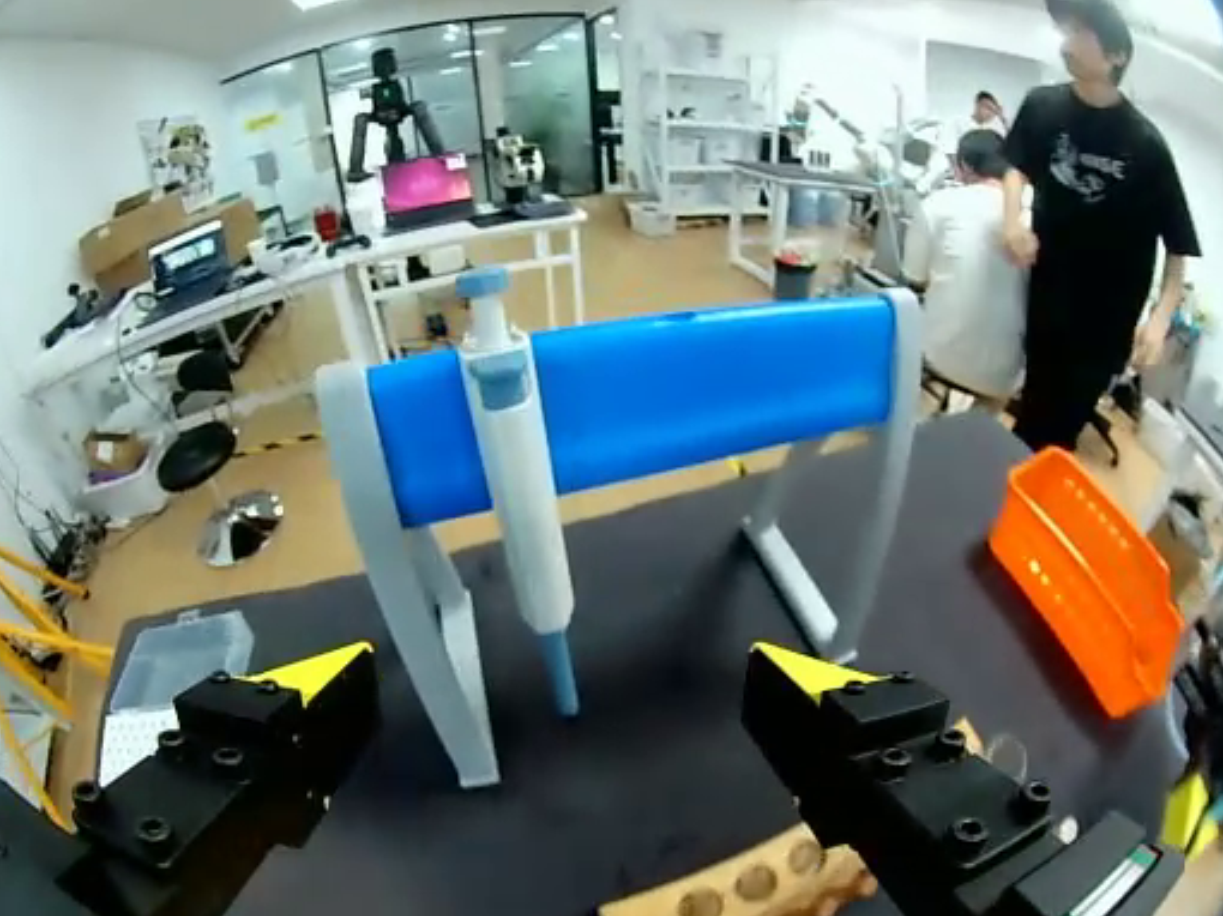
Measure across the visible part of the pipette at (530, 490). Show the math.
True size ≈ 2.4 cm
Edges: (492, 498), (556, 486)
Apparent size = √((556 − 492)² + (498 − 486)²) = 65 px
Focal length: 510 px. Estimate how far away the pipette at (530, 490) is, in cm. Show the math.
Distance = focal length × true size ÷ apparent size = 510 × 2.4 ÷ 65 = 18.8 cm
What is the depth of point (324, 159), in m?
4.261
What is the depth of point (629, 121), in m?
3.904
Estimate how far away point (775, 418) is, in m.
0.228
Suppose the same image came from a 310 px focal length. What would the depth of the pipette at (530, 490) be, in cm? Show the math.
Distance = focal length × true size ÷ apparent size = 310 × 2.4 ÷ 65 = 11.4 cm
